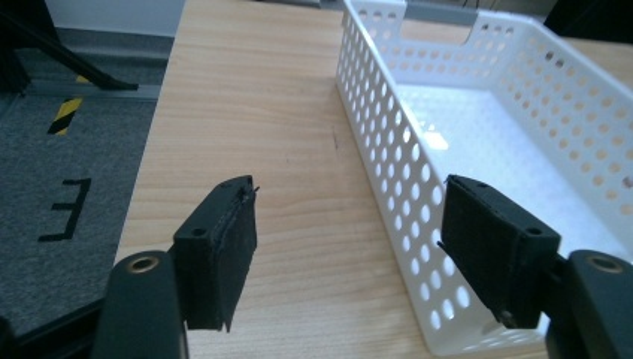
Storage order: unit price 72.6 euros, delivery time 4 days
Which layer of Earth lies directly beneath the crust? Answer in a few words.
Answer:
The mantle
nearer the camera? the point at (503, 60) or the basket at (388, 150)
Use a full sentence.
Answer:
Of the two, the point at (503, 60) and the basket at (388, 150), the one nearest the camera is the basket at (388, 150).
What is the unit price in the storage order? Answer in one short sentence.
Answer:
The unit price is 72.6 euros.
So how far away from us is the point at (229, 33) in this picture (inches)? Use a full sentence.
Answer:
The distance from the camera to the point at (229, 33) is 14.8 in.
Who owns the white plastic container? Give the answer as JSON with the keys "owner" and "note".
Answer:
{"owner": null, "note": "The photo does not show who owns it."}
I need the actual distance from the basket at (388, 150) to the point at (114, 90), not the on-screen one. (Unit: inches) Use a full sentence.
Answer:
The distance of the basket at (388, 150) from the point at (114, 90) is about 49.6 in.
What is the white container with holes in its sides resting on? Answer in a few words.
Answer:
On the table
Need depth of the point at (115, 127) from the camera. (Unit: inches) Use a full sentence.
Answer:
The depth of the point at (115, 127) is 41.6 in.
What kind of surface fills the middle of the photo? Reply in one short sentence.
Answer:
It is a light wood-look tabletop.
